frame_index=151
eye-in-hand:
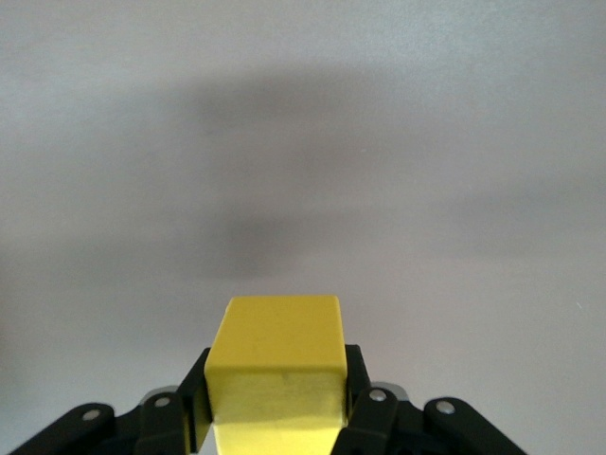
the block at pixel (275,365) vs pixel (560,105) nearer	the block at pixel (275,365)
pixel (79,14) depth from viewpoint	265mm
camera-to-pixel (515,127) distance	259mm
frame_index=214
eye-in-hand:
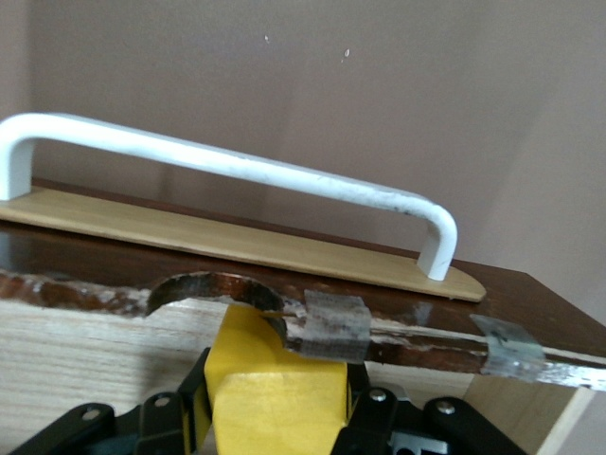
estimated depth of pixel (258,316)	159mm
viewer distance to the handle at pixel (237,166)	122mm
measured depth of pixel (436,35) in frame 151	243mm
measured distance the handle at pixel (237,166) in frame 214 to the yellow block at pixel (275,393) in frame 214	80mm
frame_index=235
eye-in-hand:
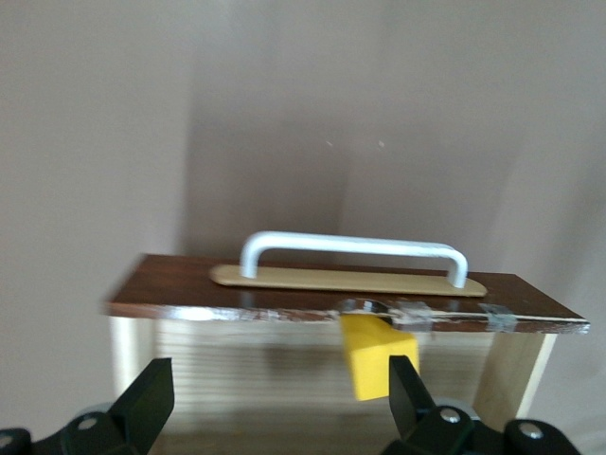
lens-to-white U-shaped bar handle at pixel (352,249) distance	258mm
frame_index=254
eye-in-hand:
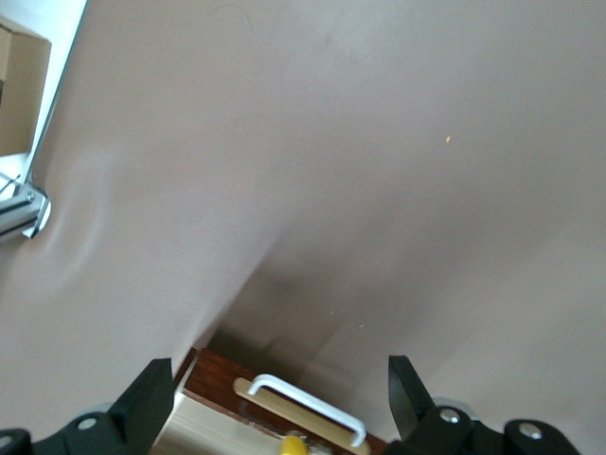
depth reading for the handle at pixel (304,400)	471mm
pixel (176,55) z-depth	474mm
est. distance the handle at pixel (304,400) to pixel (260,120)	373mm
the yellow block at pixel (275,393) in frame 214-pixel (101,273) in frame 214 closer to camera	pixel (101,273) in frame 214
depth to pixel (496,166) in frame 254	494mm
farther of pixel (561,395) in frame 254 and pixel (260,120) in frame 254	pixel (561,395) in frame 254
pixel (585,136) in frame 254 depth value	473mm
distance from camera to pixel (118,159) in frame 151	308mm
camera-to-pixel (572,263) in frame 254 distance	535mm
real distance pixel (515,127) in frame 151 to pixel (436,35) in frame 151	86mm
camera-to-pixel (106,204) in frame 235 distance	373mm
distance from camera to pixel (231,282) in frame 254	586mm
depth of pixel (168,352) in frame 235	302mm
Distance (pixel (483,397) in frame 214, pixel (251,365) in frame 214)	145mm
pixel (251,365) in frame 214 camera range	129mm
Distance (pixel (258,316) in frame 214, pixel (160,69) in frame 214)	180mm
